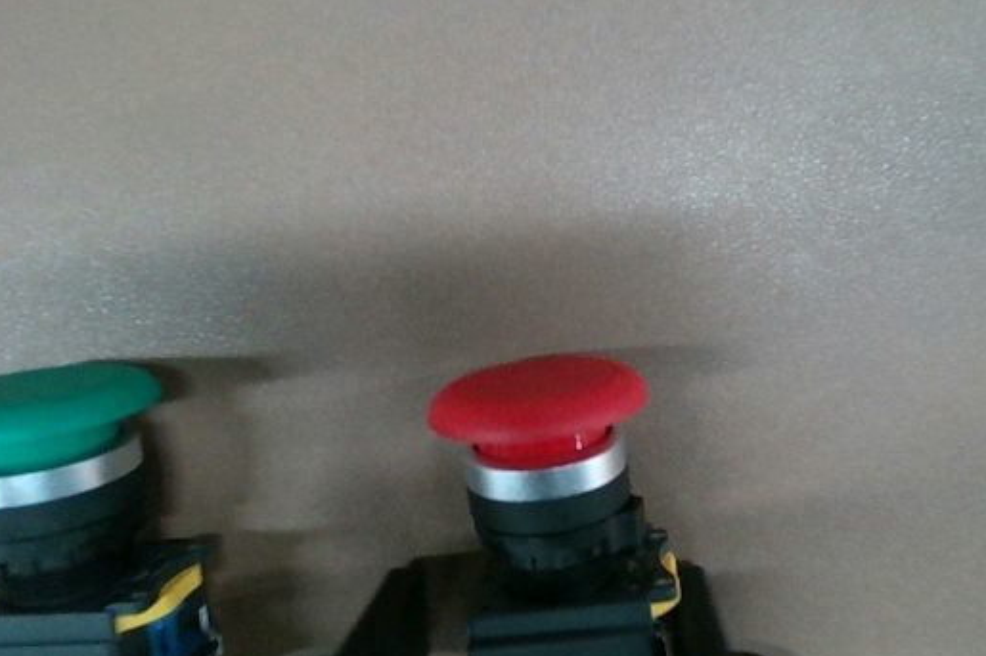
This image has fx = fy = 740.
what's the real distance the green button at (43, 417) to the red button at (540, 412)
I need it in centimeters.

Just about 8.6 centimeters.

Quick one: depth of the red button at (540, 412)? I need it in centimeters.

Close to 12.7 centimeters.

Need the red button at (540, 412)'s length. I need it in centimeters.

Somewhere around 3.8 centimeters.

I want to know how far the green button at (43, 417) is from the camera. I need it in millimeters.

126 millimeters from the camera.

